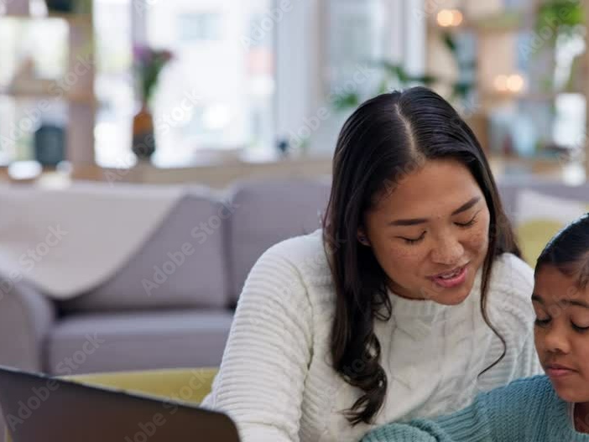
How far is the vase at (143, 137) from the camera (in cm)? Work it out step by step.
Opposite edges: (143, 106), (143, 162)
Real span ≈ 26.1 cm
Span in the image = 162 - 106 = 56 px
Focal length ≈ 1030 px
Depth = focal length * real span / span in the image = 1030 * 26.1 / 56 = 480.1 cm
